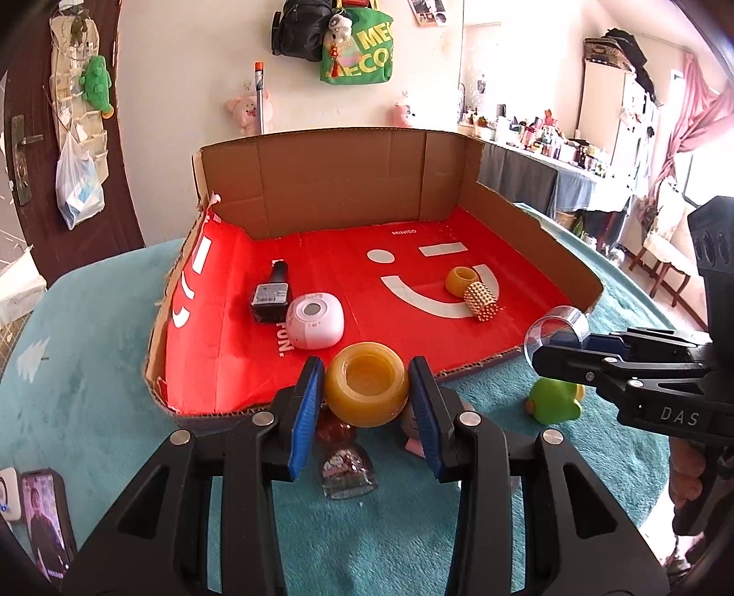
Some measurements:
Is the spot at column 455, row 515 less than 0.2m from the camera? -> yep
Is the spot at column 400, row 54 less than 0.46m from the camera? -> nope
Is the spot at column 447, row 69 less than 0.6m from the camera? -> nope
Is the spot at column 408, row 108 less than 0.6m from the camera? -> nope
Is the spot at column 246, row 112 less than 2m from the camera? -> yep
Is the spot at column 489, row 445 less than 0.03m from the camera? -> nope
